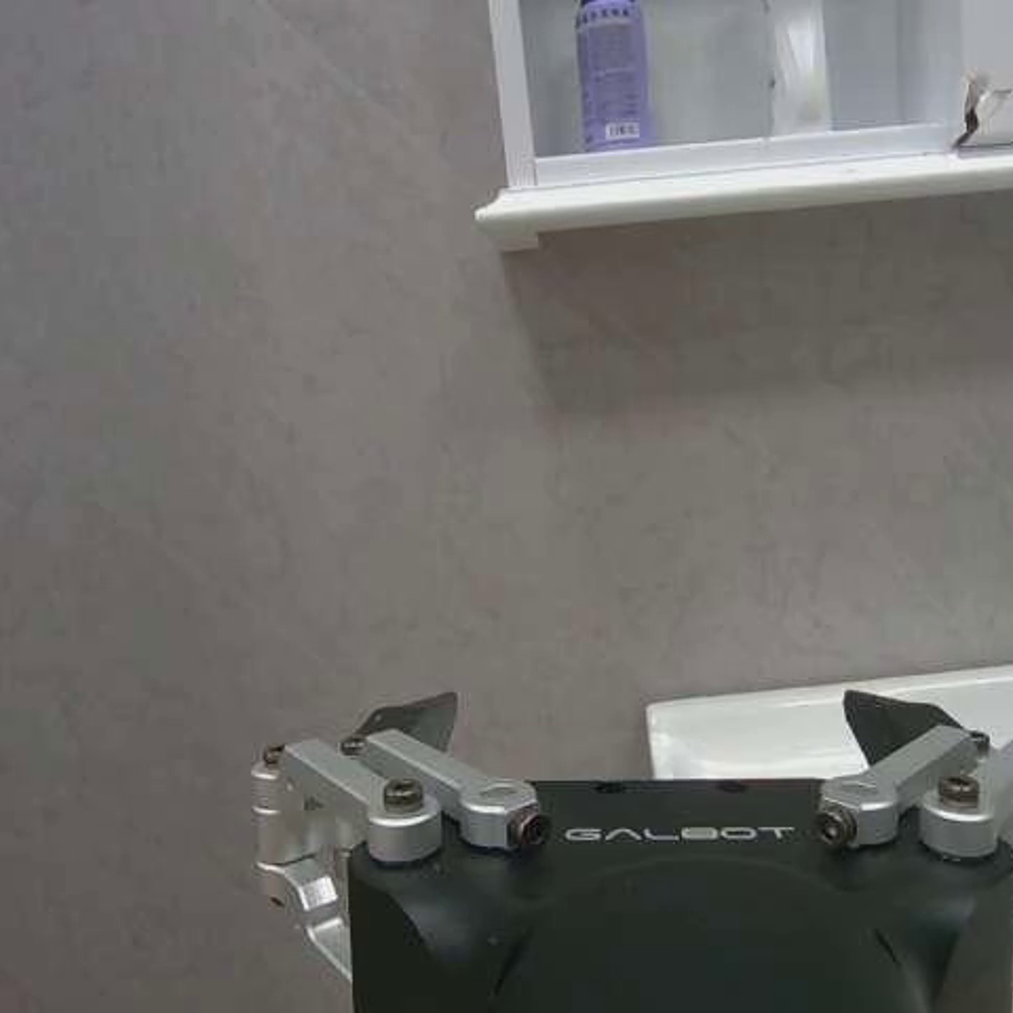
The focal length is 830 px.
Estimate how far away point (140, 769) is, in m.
0.69
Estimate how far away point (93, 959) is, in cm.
72.8
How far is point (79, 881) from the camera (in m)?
0.71
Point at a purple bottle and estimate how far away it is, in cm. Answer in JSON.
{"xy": [613, 43], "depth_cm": 51.3}
